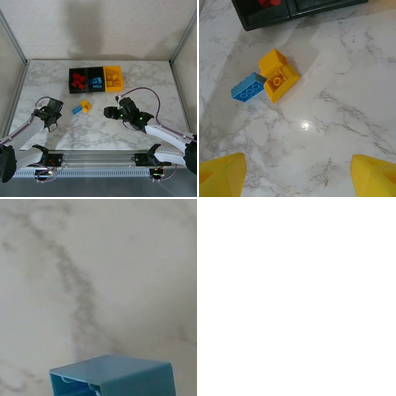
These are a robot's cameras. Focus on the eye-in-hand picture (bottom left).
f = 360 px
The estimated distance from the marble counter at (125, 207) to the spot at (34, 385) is 0.082 m.
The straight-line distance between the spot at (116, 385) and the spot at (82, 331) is 0.075 m.
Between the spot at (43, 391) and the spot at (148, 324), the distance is 0.051 m.
